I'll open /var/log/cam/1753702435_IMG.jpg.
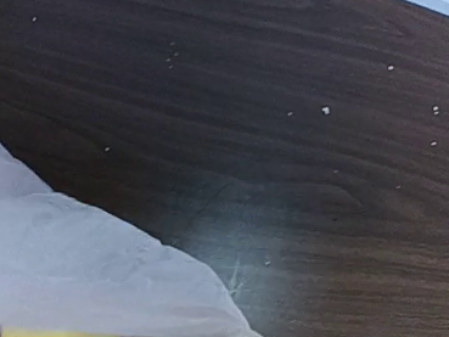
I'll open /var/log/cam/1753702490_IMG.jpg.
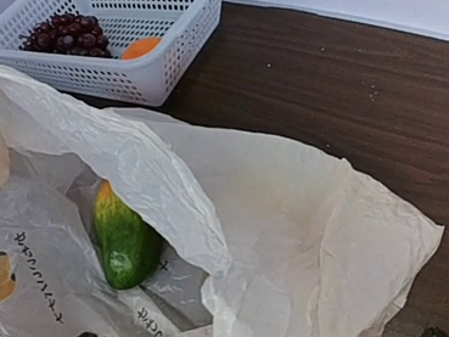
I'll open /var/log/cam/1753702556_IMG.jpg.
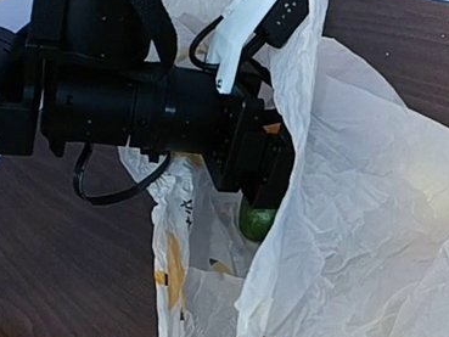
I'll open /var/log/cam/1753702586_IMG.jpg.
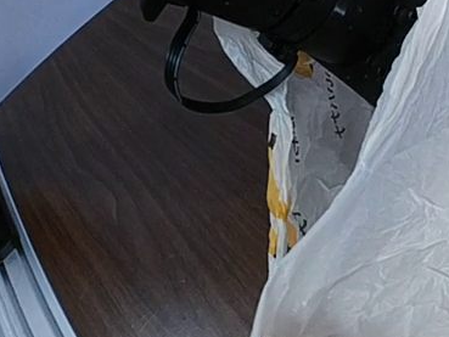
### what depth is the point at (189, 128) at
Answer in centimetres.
The distance between the lens and the point at (189, 128) is 37.3 centimeters.

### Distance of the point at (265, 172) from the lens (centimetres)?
Measured from the camera, the point at (265, 172) is 32.2 centimeters away.

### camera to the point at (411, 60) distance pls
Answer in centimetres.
The range from the camera to the point at (411, 60) is 15.3 centimeters.

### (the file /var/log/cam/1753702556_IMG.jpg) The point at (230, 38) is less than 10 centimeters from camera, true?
No

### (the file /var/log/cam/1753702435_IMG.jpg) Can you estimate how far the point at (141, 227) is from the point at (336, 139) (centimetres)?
From the point at (336, 139) to the point at (141, 227) it is 17.0 centimeters.

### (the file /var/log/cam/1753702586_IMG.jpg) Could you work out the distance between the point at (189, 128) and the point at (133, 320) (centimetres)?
The vector from the point at (189, 128) to the point at (133, 320) has a length of 17.4 centimeters.

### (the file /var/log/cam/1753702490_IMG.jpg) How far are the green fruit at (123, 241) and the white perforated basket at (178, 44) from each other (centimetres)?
The distance separating the green fruit at (123, 241) and the white perforated basket at (178, 44) is roughly 23.8 centimeters.

